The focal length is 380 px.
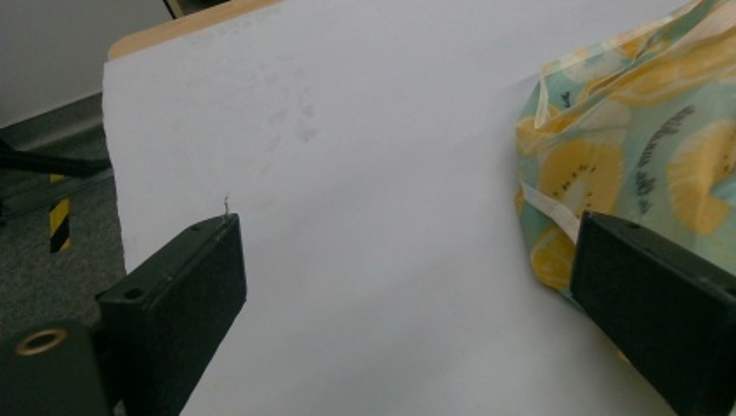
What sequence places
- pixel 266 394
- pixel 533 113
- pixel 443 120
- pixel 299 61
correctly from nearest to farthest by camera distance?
pixel 266 394
pixel 533 113
pixel 443 120
pixel 299 61

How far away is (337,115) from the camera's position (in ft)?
0.81

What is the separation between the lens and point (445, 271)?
0.18 metres

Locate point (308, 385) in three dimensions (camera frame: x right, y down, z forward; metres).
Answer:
(-0.025, 0.073, 0.155)

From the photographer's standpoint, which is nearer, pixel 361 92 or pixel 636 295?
pixel 636 295

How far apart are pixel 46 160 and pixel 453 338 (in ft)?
4.23

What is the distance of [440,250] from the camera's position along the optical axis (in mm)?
184

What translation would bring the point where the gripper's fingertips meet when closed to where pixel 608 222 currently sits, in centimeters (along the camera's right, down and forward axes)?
(4.5, -0.4, -2.8)

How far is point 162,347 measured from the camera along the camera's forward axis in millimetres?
63

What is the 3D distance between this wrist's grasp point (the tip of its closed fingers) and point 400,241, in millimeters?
77

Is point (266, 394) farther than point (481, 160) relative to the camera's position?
No

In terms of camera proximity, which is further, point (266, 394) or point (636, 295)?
point (266, 394)

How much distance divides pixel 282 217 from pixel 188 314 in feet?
0.45

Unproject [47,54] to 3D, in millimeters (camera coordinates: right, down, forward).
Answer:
(-881, -423, 1028)

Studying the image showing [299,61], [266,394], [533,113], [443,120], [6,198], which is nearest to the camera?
[266,394]

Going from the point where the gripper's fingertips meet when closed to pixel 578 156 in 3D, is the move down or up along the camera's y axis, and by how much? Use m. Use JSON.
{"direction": "up", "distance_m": 0.027}

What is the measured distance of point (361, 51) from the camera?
0.29 metres

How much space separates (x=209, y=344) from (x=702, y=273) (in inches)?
3.70

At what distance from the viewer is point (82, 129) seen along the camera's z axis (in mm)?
1201

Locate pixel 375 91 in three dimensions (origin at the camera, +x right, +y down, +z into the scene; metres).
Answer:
(0.005, -0.080, 0.258)

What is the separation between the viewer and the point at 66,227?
1019 millimetres

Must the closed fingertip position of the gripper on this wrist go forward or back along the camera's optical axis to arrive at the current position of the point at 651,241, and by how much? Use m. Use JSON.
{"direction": "back", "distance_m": 0.036}

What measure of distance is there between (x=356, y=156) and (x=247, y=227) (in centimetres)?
7.5

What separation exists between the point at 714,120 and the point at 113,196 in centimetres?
126.0

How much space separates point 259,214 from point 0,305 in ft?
3.63

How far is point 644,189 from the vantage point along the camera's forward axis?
0.367 ft

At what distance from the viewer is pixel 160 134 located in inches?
10.09
